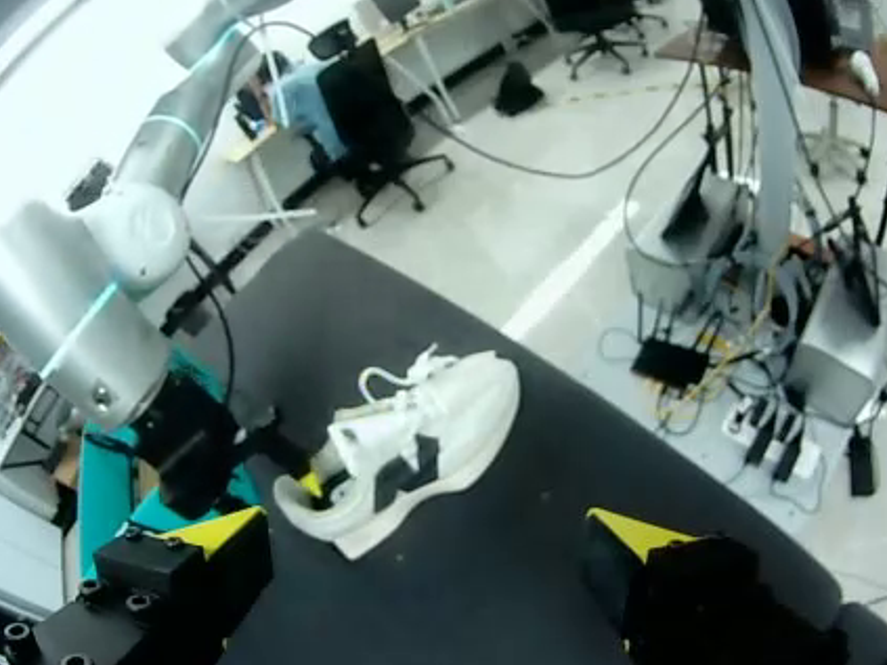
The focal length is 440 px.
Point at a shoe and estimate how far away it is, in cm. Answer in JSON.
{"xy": [416, 445], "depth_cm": 43.6}
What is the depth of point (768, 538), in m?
0.275
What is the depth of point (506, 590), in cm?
36.7
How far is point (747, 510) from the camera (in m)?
0.300
